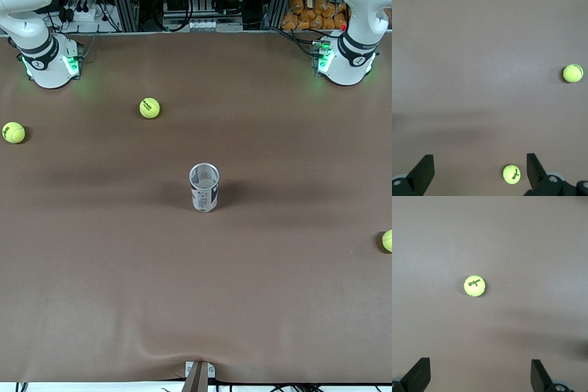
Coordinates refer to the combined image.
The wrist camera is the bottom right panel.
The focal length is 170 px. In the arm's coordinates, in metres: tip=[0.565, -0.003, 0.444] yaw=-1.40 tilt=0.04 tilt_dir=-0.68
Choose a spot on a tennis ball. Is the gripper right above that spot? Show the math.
Tennis ball: pixel (475, 286)
Where the gripper would land: (484, 314)
Error right in the picture ≈ -0.029 m
Error up in the picture ≈ 0.098 m
Picture right, in the arm's axes = (cos(yaw), sin(yaw)) = (cos(-1.40), sin(-1.40)) = (0.170, -0.985)
Picture up, in the arm's axes = (-sin(yaw), cos(yaw)) = (0.985, 0.170)
Move = error right × picture right + error up × picture up = -0.029 × (0.170, -0.985) + 0.098 × (0.985, 0.170) = (0.092, 0.045) m
New position = tip + move = (0.565, -0.003) + (0.092, 0.045) = (0.657, 0.042) m
Distance to move = √(0.092² + 0.045²) = 0.102 m
Lined up (within 0.02 m)? 0.102 ≥ 0.02, so no
